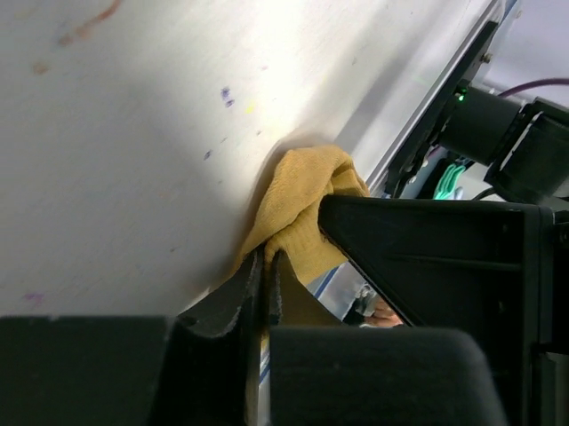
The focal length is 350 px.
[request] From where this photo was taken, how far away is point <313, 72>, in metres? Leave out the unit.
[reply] 0.117
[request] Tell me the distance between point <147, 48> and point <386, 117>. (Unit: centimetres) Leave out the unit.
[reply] 18.8
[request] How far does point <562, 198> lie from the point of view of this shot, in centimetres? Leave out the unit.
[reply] 28.9
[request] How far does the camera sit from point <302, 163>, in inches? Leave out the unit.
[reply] 5.2
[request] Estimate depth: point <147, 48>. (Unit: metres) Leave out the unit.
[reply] 0.063
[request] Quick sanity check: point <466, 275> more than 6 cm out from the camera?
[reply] Yes
